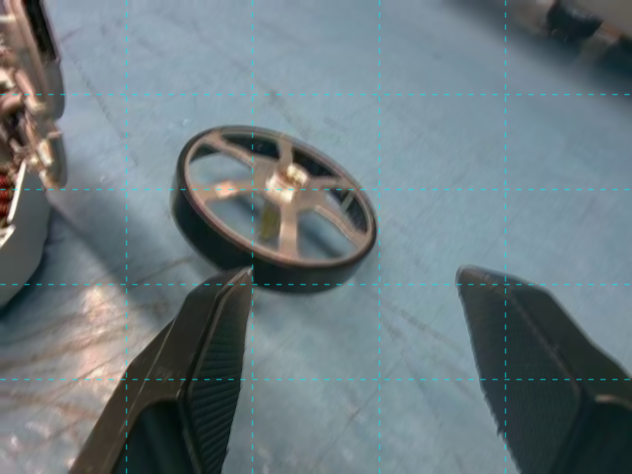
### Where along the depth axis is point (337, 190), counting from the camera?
Somewhere near 17.4cm.

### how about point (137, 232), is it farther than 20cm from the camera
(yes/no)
no

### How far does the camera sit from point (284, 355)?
It's roughly 14.5cm from the lens.

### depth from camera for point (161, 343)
Point (161, 343) sits about 6.9cm away.

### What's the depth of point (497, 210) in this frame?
Its depth is about 22.0cm.

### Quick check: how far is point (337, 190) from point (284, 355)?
About 7.4cm.

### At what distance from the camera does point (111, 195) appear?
It's about 17.2cm away.

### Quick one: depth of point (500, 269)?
Roughly 19.4cm from the viewpoint.

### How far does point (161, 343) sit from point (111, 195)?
Approximately 12.6cm.

